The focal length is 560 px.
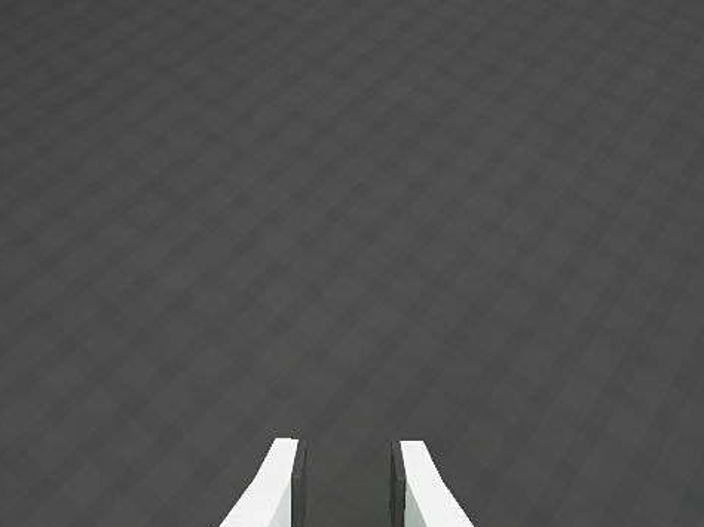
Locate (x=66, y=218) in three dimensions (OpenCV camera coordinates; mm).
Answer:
(-209, -32, 412)

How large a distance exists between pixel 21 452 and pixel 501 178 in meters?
0.373

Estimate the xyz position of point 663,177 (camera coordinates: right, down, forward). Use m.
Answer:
(0.243, -0.067, 0.444)

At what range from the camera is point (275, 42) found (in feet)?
1.756

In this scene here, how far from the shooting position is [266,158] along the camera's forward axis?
0.450m

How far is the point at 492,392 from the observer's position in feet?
1.113

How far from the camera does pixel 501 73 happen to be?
20.24 inches

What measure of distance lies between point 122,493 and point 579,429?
0.264 metres

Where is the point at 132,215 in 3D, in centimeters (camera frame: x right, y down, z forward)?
(-16.1, -3.4, 41.4)

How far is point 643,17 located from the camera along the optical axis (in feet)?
1.859

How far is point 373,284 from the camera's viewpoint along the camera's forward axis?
383 mm

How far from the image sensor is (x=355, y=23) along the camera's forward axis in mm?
554

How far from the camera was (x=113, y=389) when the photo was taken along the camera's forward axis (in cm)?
33.6

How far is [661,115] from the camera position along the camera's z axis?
19.11 inches
